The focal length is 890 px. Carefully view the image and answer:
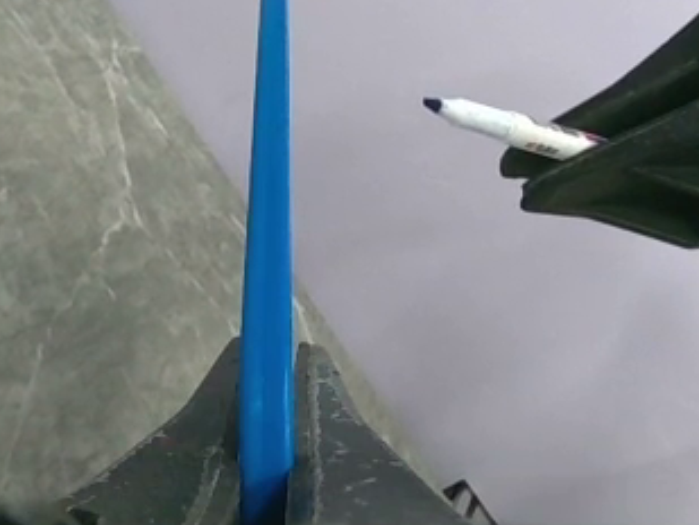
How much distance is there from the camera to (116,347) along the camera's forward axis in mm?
503

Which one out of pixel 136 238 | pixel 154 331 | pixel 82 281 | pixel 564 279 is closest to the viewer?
pixel 82 281

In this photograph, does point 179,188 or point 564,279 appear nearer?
point 179,188

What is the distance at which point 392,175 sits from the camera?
2.562ft

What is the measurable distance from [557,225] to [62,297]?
0.43 metres

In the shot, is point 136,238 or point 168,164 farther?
point 168,164

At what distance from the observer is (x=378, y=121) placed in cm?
77.7

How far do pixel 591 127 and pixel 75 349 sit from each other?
0.987 feet

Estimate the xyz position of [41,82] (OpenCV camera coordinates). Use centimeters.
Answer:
(-21.3, -12.4, 60.4)

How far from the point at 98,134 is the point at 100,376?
0.724ft

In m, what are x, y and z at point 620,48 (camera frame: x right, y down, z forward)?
(0.217, -0.172, 0.714)

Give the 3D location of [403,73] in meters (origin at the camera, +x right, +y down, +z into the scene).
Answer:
(0.046, -0.163, 0.765)

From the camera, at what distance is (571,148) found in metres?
0.28

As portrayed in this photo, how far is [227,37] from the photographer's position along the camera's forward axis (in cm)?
80.4

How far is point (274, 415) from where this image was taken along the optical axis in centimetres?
10.2

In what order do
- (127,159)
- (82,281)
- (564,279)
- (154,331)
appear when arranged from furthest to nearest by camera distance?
(564,279) → (127,159) → (154,331) → (82,281)

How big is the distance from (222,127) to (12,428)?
0.46 m

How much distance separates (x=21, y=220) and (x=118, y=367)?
0.10m

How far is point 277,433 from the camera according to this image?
99mm

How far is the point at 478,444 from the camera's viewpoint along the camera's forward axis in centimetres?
79.8

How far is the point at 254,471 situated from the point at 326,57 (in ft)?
2.36

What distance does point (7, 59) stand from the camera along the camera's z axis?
0.58 m

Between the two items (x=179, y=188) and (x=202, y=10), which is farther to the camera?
(x=202, y=10)
